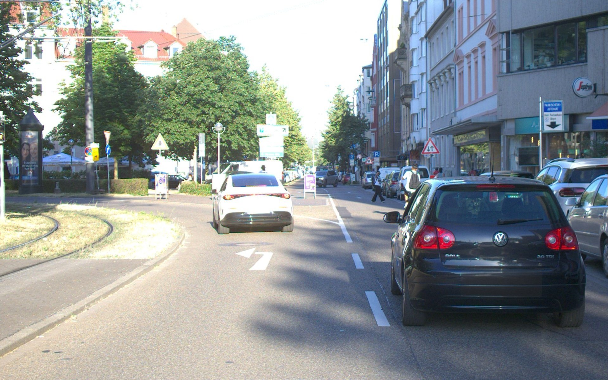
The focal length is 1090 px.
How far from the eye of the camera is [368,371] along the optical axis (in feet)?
27.3

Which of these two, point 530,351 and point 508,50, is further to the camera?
point 508,50

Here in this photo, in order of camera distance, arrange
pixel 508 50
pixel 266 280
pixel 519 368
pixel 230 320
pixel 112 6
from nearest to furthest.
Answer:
pixel 519 368, pixel 230 320, pixel 266 280, pixel 112 6, pixel 508 50

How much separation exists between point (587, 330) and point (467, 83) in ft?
190

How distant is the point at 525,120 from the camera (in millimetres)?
48263

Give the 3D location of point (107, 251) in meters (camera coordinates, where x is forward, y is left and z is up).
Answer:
(19.43, 3.48, -1.16)

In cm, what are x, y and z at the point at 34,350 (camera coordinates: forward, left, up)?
(945, 234, -142)

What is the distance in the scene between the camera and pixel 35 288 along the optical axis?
45.2ft

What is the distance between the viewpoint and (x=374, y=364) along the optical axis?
8.66 metres

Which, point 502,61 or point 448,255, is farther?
point 502,61

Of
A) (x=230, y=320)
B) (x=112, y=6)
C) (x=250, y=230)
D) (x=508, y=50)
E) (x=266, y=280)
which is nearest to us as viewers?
(x=230, y=320)

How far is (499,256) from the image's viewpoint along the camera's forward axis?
958 centimetres

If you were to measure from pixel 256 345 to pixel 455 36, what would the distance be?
214 feet

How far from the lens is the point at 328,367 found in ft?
27.9

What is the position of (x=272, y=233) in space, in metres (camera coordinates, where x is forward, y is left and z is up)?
(25.75, 0.69, -1.11)

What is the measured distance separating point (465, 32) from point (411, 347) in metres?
59.7

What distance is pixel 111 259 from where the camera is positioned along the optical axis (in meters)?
18.4

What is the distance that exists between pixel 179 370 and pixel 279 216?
55.5 ft

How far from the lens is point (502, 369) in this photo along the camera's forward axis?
8.50 m

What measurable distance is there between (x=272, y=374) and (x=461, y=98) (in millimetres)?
63194

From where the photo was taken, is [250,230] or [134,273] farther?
[250,230]

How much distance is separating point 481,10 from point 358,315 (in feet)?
168

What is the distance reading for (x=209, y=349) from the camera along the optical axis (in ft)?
30.6
